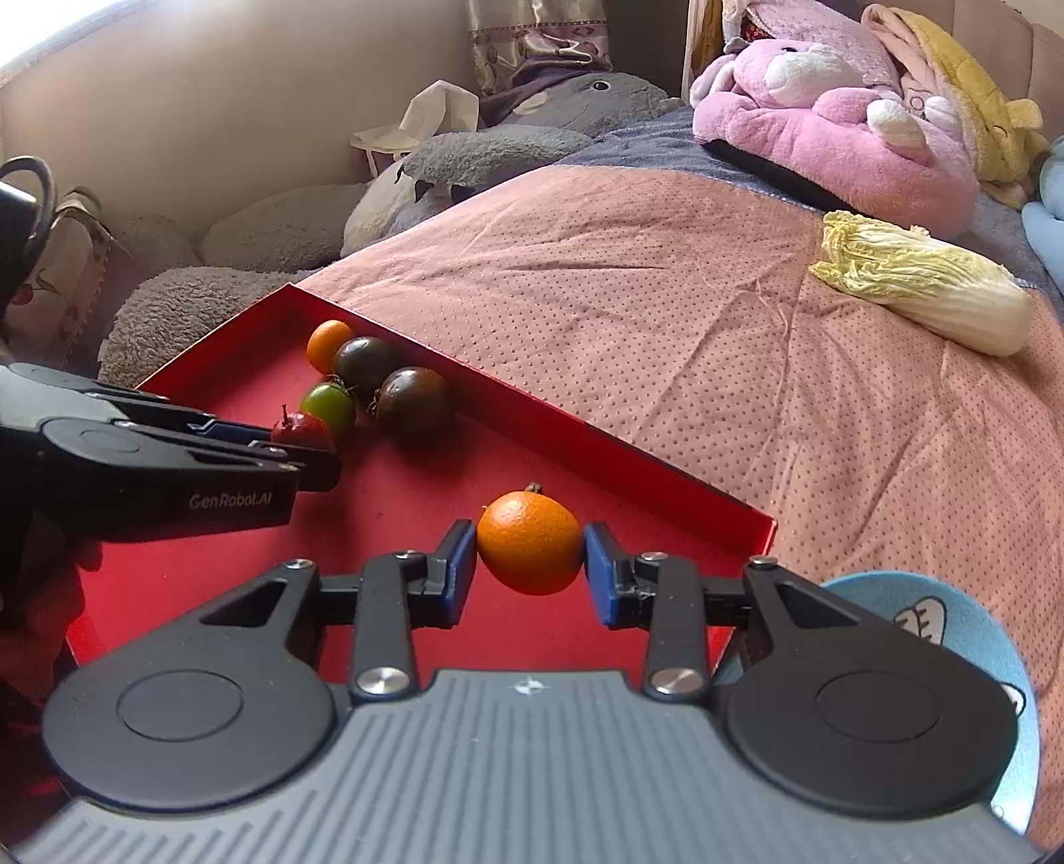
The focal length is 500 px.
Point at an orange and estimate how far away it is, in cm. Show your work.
Location: (530, 541)
Edge pixels: (485, 510), (576, 575)
Size in pixels = √((576 − 485)² + (575 − 510)²) = 112 px
Physical size ≈ 3.1 cm
Distance from the camera = focal length × physical size ÷ size in pixels = 500 × 3.1 ÷ 112 = 13.8 cm
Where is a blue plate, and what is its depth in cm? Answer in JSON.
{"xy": [932, 610], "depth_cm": 16.1}
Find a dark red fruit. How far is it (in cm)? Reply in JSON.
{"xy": [300, 430], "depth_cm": 20.6}
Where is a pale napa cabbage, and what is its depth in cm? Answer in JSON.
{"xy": [947, 292], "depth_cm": 27.6}
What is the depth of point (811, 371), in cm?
28.3
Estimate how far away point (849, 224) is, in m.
0.336
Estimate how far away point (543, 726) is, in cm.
4.6
